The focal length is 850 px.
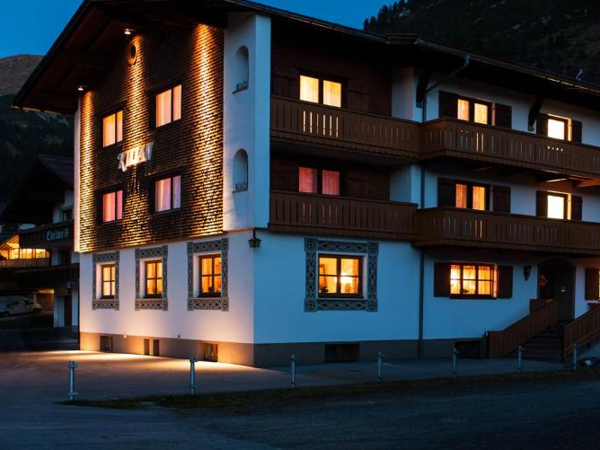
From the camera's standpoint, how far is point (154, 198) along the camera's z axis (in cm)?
3223

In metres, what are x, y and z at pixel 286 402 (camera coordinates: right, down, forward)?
(-0.29, 3.82, 18.39)

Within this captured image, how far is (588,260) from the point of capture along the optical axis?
35169 mm

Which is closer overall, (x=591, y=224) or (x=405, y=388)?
(x=405, y=388)

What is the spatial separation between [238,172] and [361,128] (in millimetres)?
4356

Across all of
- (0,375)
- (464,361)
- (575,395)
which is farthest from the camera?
(464,361)

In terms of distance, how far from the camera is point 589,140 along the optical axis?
3607 centimetres

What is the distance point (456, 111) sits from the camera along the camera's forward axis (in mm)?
31332

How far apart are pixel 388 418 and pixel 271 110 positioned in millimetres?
13014

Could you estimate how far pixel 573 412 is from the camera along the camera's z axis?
633 inches

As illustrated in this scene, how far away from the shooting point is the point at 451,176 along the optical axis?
31.1 metres

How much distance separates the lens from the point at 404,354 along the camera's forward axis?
29274mm

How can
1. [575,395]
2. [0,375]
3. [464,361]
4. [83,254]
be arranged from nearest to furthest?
[575,395] < [0,375] < [464,361] < [83,254]

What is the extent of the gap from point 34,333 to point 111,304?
2029 cm

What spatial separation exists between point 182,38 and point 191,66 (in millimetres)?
1358

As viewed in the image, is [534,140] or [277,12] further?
[534,140]

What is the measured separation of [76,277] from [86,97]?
17124 millimetres

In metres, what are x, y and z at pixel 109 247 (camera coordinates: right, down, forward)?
(-7.96, 0.93, 35.96)

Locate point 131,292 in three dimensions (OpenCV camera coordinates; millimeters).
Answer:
(-6668, 2665, 34128)

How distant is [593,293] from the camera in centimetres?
3531

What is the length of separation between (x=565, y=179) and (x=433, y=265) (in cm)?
786

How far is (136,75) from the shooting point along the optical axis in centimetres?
3385
